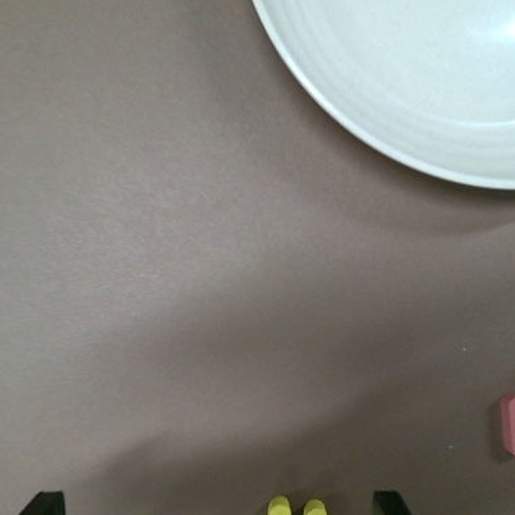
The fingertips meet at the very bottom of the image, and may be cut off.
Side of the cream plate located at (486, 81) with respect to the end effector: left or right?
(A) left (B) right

(B) right

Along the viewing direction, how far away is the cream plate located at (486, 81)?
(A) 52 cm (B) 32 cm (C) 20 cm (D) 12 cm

(C) 20 cm

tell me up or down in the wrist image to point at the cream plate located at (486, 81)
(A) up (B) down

(A) up

